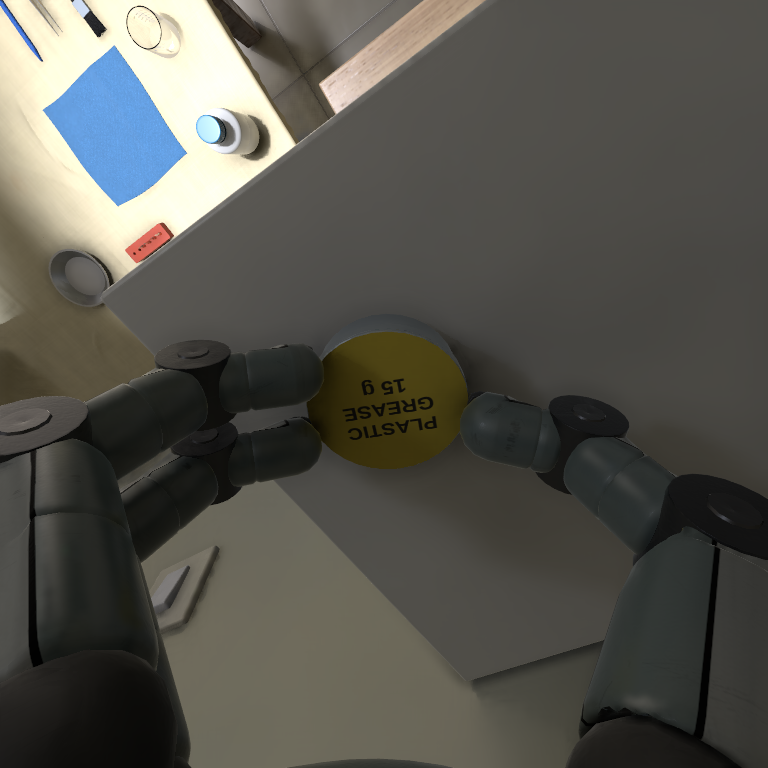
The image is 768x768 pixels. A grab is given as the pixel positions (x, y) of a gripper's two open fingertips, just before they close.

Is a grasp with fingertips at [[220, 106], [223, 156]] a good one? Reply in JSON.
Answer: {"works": true}

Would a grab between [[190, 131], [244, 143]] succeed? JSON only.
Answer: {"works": true}

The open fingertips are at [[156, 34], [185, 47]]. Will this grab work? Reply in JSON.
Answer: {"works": true}

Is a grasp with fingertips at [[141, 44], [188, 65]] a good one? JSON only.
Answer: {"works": false, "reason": "blocked"}

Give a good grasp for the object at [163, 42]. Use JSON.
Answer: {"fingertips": [[150, 32], [190, 51]]}

